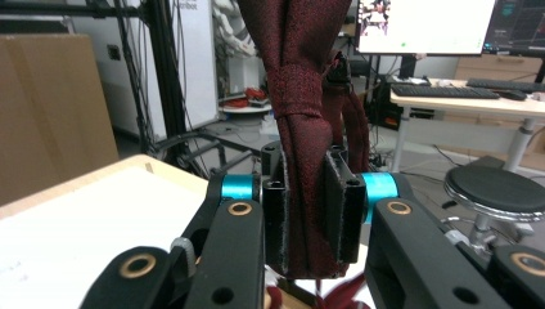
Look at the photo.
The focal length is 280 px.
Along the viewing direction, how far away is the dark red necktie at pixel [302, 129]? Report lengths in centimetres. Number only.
9.1
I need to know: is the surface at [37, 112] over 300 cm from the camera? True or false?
false
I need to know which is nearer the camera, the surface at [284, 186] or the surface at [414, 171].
surface at [284, 186]
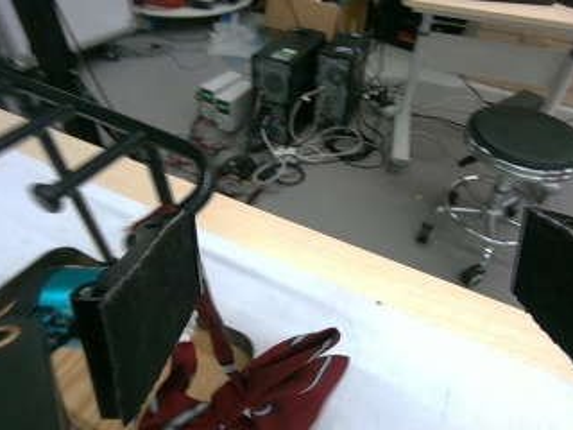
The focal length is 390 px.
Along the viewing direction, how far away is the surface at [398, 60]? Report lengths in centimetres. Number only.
233.9
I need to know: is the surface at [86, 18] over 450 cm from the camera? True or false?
false
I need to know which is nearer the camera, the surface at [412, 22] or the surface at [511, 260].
surface at [511, 260]
